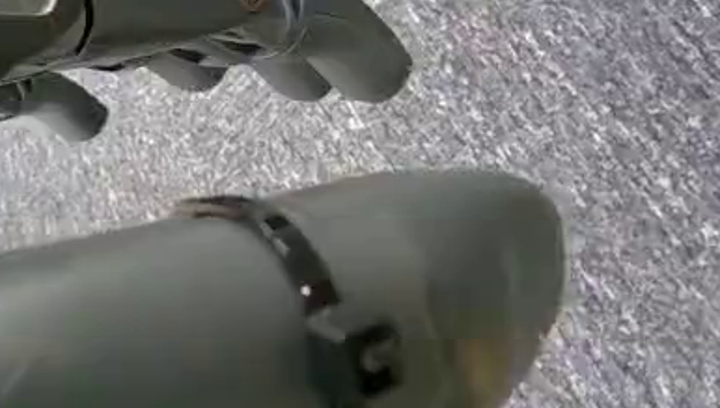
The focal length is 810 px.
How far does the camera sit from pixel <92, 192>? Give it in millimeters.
977 mm
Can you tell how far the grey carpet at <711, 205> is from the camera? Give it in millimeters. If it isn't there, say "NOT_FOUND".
545 mm
